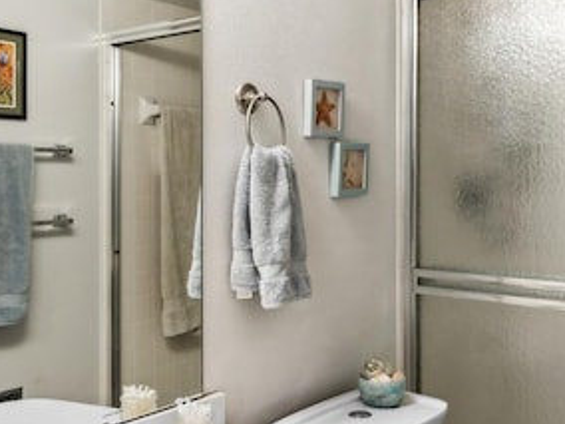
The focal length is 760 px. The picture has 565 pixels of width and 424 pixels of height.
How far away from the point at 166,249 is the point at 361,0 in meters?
0.95

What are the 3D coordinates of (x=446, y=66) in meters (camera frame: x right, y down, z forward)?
(0.47, -0.42, 2.16)

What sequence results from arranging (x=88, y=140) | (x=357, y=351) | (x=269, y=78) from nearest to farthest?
1. (x=88, y=140)
2. (x=269, y=78)
3. (x=357, y=351)

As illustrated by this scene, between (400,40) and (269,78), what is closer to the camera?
(269,78)

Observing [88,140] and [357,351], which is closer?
[88,140]

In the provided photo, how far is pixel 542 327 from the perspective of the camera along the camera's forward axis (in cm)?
200

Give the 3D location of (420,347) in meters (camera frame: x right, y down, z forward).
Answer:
(0.41, 0.40, 2.25)

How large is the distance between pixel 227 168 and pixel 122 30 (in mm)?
396

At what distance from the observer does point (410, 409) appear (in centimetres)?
192

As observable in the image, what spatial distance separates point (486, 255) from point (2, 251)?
1313mm

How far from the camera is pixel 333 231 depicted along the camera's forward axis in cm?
202

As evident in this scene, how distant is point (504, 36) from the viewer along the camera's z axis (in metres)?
2.04

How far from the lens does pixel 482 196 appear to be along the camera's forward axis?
2103 mm

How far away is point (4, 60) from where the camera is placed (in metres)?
1.26

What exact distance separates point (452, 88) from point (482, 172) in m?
0.26

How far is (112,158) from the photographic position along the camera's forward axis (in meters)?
1.46

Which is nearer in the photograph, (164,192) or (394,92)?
(164,192)

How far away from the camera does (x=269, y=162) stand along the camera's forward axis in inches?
67.0

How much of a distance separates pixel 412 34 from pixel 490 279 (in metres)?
0.75

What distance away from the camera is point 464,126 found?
6.98 ft

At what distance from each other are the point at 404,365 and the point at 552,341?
46 cm

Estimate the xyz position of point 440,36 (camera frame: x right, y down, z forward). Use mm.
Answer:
(459, -508, 2175)

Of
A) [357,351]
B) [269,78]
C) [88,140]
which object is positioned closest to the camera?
[88,140]
